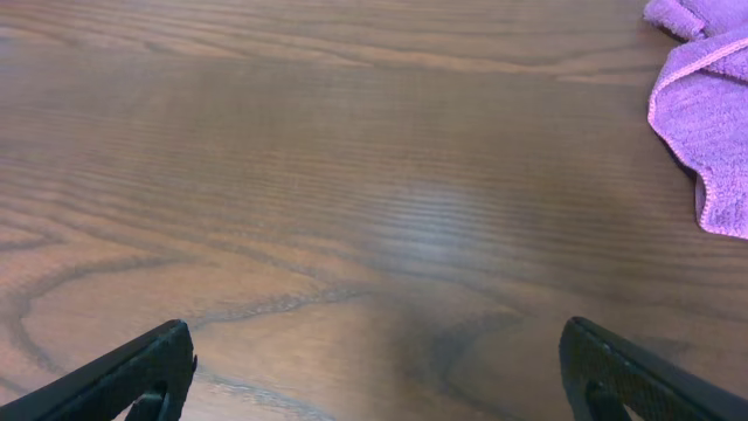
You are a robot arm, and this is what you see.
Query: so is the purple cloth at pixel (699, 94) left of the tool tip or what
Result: No.
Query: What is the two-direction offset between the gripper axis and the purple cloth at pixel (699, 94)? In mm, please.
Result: Right: 211 millimeters / up: 38 millimeters.
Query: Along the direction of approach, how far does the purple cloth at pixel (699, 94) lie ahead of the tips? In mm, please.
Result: 180 millimeters.
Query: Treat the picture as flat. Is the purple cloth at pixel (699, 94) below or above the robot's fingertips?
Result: Above.
